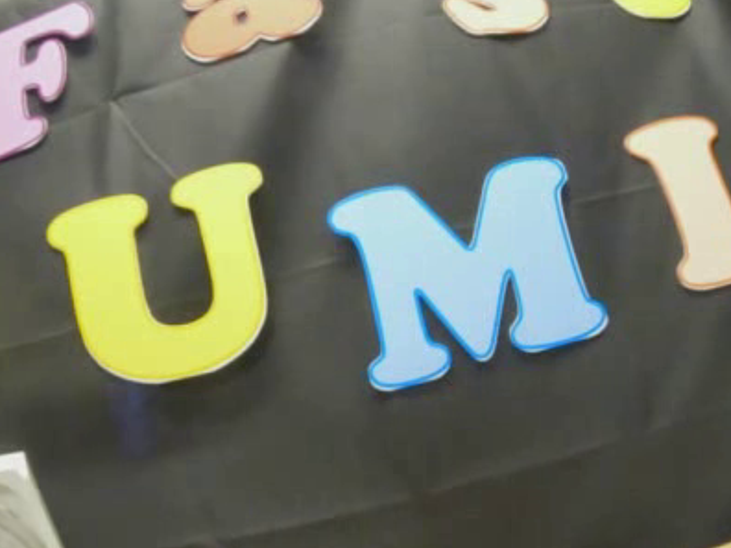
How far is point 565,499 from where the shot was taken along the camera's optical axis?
0.853 m

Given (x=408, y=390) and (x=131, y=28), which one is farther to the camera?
(x=131, y=28)

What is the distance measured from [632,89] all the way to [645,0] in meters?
0.270

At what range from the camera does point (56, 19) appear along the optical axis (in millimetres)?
1008

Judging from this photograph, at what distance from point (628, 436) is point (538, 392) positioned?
0.182 m

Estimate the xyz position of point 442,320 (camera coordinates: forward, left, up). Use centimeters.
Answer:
(89.8, -11.8, -8.0)

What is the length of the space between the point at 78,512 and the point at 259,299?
525 millimetres

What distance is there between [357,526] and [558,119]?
83.9 centimetres

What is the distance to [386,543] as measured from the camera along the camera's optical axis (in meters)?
0.851

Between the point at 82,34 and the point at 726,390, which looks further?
the point at 82,34

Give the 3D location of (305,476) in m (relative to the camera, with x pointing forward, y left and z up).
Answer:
(0.865, 0.095, -0.358)

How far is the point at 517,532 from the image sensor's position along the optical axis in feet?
2.789

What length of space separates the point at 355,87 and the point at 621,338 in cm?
64.4

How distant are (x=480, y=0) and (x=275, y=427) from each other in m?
0.935

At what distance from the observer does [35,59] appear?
99.1cm

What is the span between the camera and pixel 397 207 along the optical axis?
3.014 feet

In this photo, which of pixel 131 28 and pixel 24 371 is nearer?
pixel 24 371

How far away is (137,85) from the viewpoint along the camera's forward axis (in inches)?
38.36

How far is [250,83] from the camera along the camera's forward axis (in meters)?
0.966

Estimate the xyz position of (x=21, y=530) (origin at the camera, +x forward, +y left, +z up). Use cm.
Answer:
(46.8, 35.2, -28.4)

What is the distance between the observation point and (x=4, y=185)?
3.072 feet
